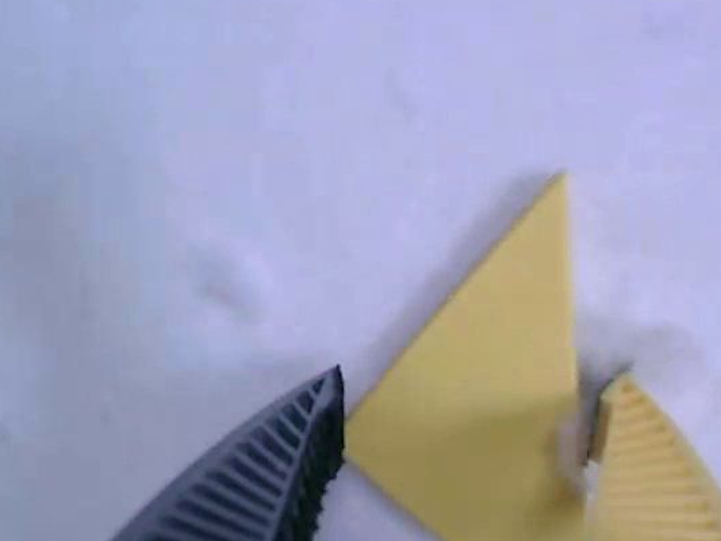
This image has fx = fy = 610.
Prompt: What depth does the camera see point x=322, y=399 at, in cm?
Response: 11.0 cm

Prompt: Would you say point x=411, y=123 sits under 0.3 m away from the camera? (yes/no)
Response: yes

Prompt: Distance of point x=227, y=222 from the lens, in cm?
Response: 12.4 cm

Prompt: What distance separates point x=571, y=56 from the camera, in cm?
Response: 10.9 cm

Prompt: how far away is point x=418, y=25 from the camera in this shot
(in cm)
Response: 11.4 cm

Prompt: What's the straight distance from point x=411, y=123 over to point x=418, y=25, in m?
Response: 0.018 m

